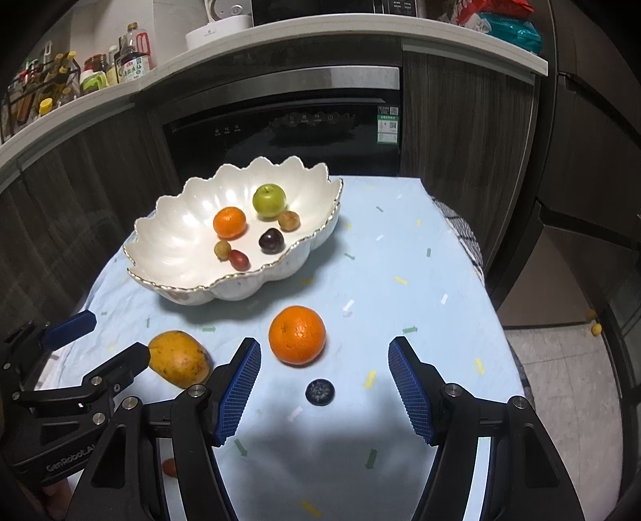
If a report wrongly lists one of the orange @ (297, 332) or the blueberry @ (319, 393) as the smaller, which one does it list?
the orange
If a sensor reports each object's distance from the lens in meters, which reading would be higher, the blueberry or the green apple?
the green apple
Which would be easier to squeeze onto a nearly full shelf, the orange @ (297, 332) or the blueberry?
the blueberry
